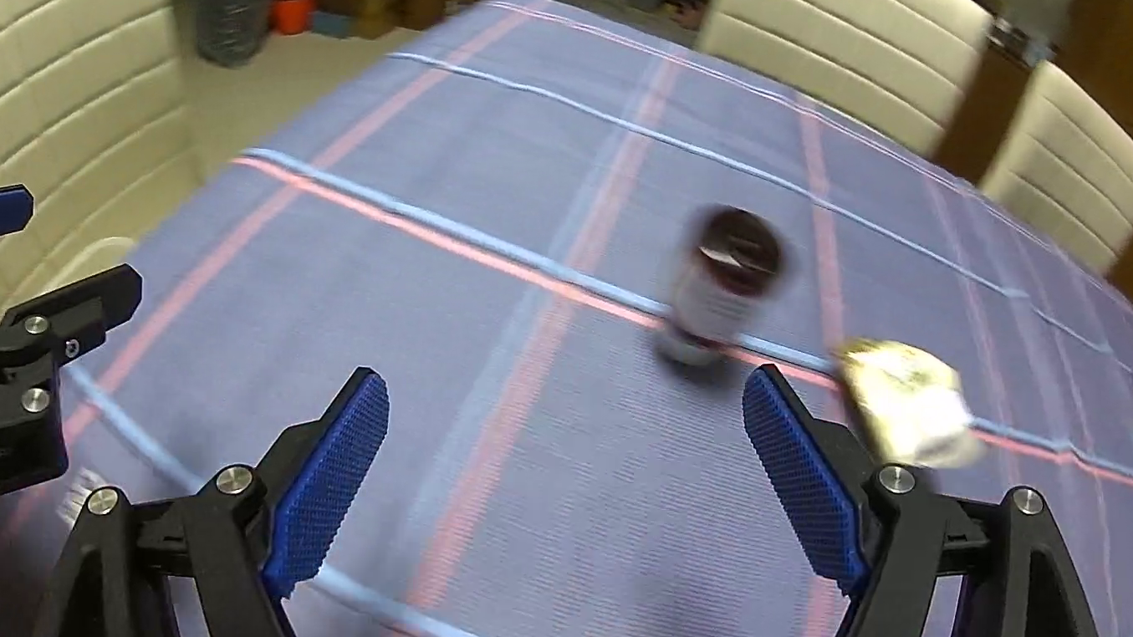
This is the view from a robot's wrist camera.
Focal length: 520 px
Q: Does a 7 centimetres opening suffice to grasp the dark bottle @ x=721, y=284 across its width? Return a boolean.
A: True
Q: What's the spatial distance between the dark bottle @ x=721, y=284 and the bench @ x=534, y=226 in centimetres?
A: ~11.8 centimetres.
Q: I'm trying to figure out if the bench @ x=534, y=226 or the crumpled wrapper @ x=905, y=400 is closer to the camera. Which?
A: The crumpled wrapper.
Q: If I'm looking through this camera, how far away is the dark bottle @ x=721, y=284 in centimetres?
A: ~18.6 centimetres.
